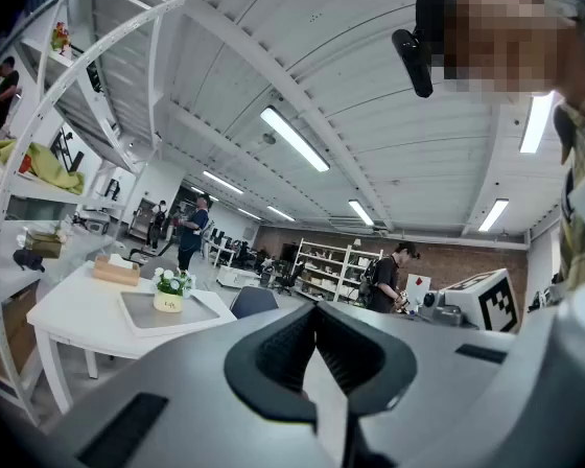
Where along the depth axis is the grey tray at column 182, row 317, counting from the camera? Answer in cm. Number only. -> 56
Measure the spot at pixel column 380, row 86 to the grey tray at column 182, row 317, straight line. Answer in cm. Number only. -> 230
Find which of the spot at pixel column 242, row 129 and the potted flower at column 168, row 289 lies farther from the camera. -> spot at pixel column 242, row 129
